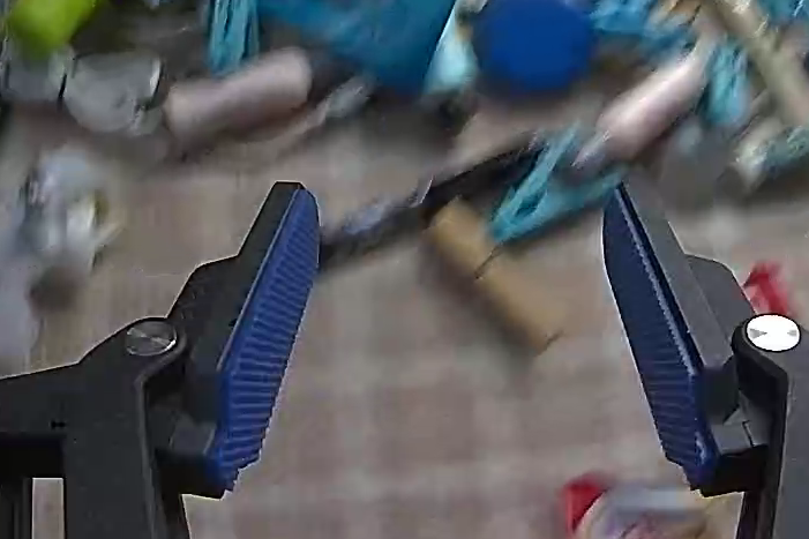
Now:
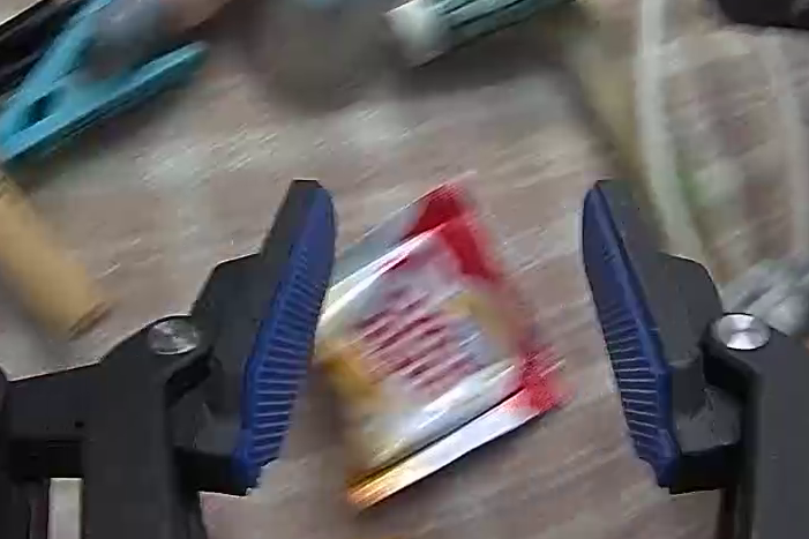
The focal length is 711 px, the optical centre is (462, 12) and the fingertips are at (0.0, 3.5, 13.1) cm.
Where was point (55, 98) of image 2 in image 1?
[538, 200]
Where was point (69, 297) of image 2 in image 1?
[542, 329]
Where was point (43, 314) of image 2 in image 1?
[528, 335]
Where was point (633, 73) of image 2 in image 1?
out of view
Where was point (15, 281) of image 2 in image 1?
[511, 313]
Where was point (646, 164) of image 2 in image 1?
out of view
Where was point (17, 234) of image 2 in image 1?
[511, 288]
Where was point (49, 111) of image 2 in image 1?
[534, 209]
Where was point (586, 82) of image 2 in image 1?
out of view
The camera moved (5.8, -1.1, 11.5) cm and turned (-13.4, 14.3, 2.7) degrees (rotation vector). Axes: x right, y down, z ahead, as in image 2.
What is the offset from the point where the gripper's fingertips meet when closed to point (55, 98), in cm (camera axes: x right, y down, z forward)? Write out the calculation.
Same point in image 1: (538, 200)
Lens distortion: too large to triangulate
Depth ≈ 14.2 cm
Right of the camera ≈ -9.2 cm
Down from the camera ≈ 2.0 cm
From the fingertips = (right, down, depth) - fingertips = (-9.2, 2.0, 14.2) - (0.0, 3.5, 13.1) = (-9.2, -1.5, 1.1) cm
If I closed now, would that point be between the fingertips? no
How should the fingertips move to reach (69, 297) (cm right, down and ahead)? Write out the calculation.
Same point in image 1: (542, 329)
Lens distortion: too large to triangulate
Depth ≈ 12.6 cm
Right of the camera ≈ -8.4 cm
Down from the camera ≈ 6.1 cm
From the fingertips = (right, down, depth) - fingertips = (-8.4, 6.1, 12.6) - (0.0, 3.5, 13.1) = (-8.4, 2.6, -0.5) cm
If I closed now, would that point be between the fingertips? no
